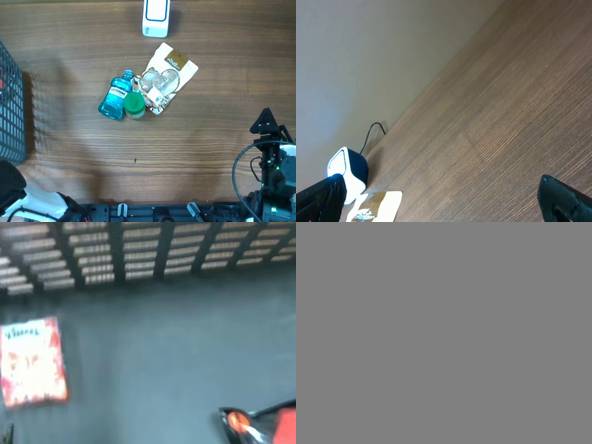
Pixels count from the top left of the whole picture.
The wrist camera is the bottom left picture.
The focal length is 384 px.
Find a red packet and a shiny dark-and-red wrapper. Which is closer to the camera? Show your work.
Red packet: at (33, 361), depth ≈ 32.2 cm
Shiny dark-and-red wrapper: at (286, 434), depth ≈ 38.6 cm
Compare the depths: 32.2 < 38.6
Closer: red packet
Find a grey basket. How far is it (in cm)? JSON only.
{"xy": [173, 260], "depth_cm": 33.6}
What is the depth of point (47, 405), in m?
0.350
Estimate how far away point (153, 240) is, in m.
0.289
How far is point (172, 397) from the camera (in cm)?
37.3
